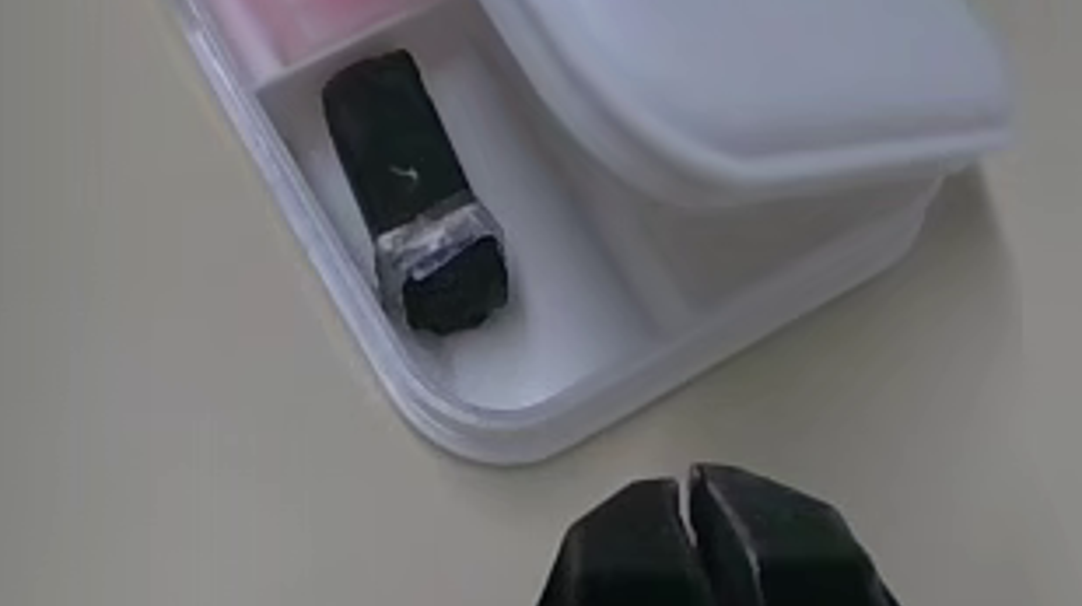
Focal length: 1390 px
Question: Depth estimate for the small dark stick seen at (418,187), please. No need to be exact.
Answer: It's roughly 19 cm from the lens.

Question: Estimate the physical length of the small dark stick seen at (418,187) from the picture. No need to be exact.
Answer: I'd guess 4 cm.

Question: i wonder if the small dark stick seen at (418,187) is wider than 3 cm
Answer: No

